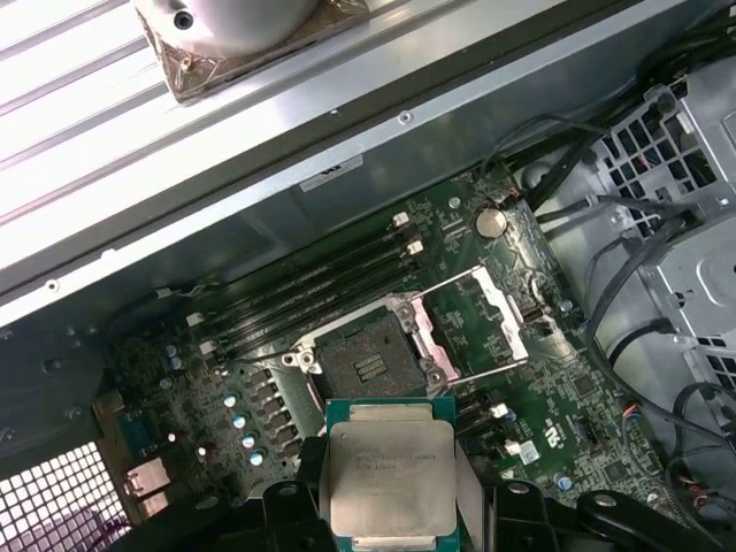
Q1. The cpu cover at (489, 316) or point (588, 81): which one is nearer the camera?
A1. point (588, 81)

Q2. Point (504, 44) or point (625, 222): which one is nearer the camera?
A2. point (504, 44)

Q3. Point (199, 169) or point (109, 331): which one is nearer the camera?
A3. point (109, 331)

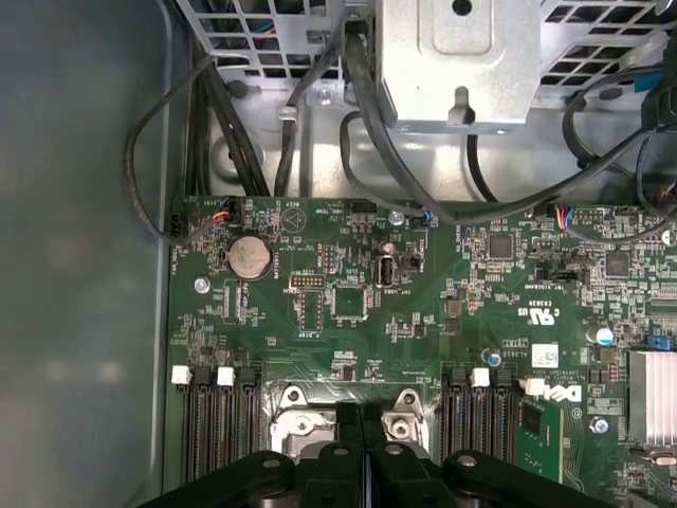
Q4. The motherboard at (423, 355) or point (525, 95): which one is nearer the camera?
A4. point (525, 95)

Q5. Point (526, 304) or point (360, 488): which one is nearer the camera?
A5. point (360, 488)

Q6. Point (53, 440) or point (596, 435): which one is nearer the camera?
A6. point (53, 440)

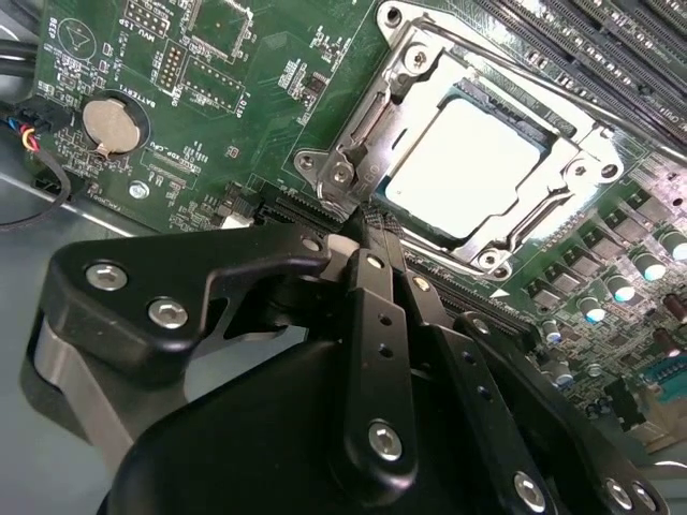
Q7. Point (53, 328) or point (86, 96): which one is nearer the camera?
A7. point (53, 328)

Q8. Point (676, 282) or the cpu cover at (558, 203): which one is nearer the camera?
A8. cpu cover at (558, 203)

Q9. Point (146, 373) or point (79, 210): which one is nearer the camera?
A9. point (146, 373)

